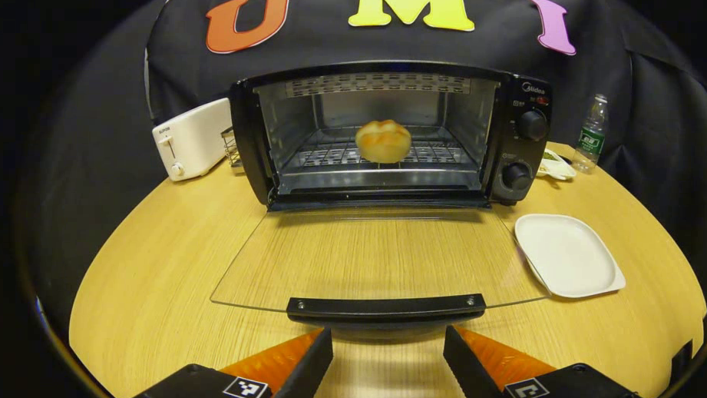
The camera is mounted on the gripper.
- What's the distance to the surface at (443, 391) from the camera position? (in centimeters)
- 11.3cm
- What's the distance to the electric oven near (520, 139) from the camera position? (in centimeters)
- 20.8cm
- What's the distance to the surface at (361, 316) from the camera position? (in centimeters)
- 14.1cm
- What's the distance to the surface at (467, 55) from the camera position? (in centimeters)
- 48.0cm
- What's the distance to the surface at (505, 82) from the camera position? (in centimeters)
- 18.0cm
- What's the distance to the surface at (503, 162) from the camera position? (in centimeters)
- 23.0cm
